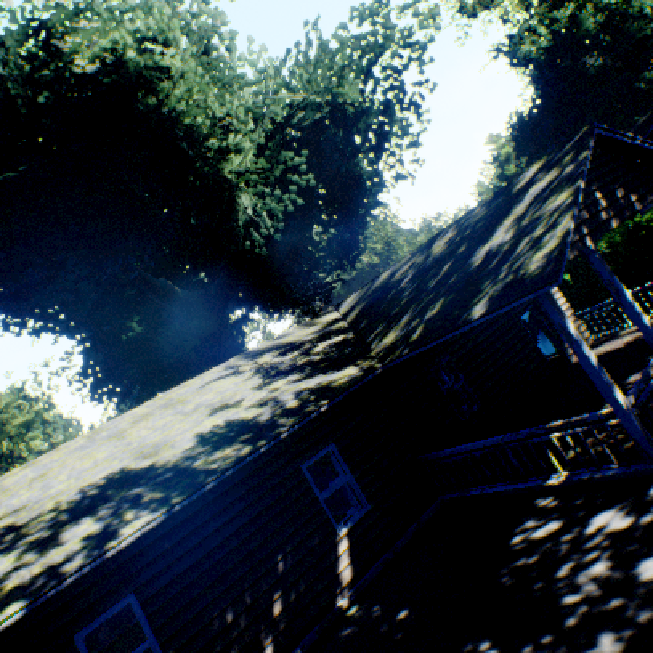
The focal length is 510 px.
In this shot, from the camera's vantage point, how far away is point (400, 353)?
37.2 feet

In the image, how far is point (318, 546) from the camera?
1073 centimetres

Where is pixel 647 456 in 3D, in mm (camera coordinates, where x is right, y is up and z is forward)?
(5176, -2078, 9343)

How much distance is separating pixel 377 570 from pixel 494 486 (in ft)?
9.99

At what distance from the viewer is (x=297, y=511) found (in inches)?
423

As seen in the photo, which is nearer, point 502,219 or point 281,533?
point 281,533

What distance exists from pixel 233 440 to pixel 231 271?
14934 mm

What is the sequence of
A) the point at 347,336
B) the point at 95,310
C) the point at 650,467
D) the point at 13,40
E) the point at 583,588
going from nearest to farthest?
the point at 583,588, the point at 650,467, the point at 347,336, the point at 13,40, the point at 95,310

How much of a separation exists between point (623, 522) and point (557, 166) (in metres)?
7.53

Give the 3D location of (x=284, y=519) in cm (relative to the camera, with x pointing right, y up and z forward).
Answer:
(-89, -379, 1052)

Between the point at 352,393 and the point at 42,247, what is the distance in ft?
53.4

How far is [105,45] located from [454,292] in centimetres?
1471

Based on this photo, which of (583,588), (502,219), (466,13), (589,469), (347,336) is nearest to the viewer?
(583,588)

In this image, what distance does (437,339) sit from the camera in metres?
10.5

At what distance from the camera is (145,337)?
25.5 meters

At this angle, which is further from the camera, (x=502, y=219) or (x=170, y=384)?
(x=170, y=384)

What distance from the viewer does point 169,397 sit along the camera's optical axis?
48.1ft

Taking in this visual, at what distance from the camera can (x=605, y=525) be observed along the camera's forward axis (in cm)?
879

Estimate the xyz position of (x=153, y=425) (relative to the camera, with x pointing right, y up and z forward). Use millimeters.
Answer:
(-4299, -2425, 12419)

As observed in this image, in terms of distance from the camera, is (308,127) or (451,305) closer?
(451,305)

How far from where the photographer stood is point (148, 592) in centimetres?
865

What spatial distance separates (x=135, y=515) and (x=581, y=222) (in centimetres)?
1031

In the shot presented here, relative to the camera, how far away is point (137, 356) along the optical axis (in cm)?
2621
